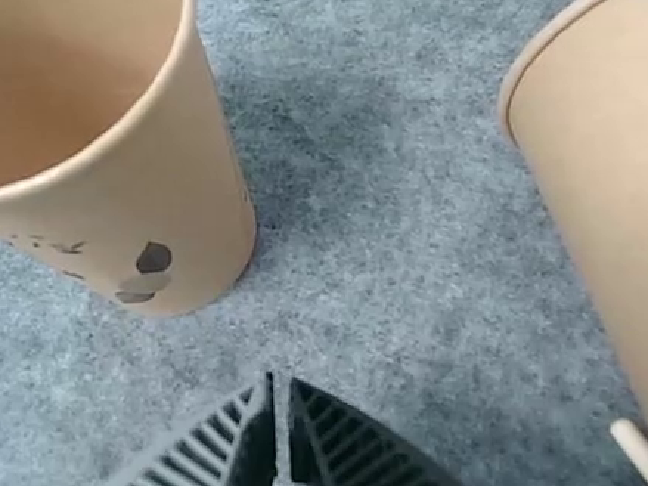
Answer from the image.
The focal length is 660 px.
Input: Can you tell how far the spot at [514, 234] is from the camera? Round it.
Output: About 16 cm.
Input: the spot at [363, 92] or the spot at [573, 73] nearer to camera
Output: The nearer one is the spot at [573, 73].
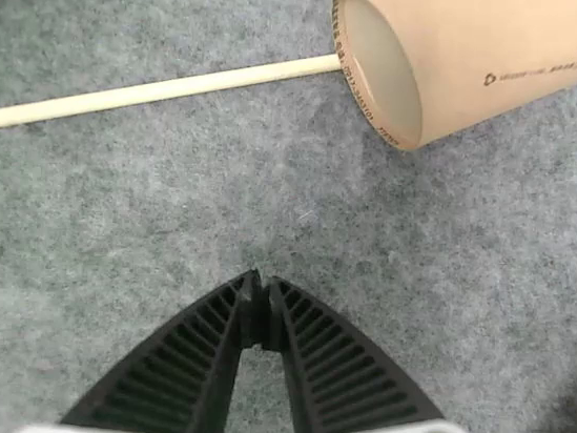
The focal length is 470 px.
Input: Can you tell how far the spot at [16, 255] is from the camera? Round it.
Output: About 14 cm.
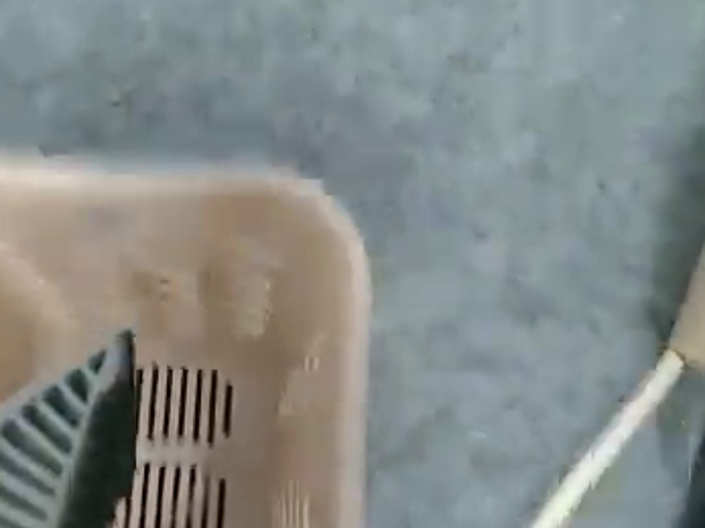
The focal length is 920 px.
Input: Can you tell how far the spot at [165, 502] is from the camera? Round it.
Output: About 26 cm.
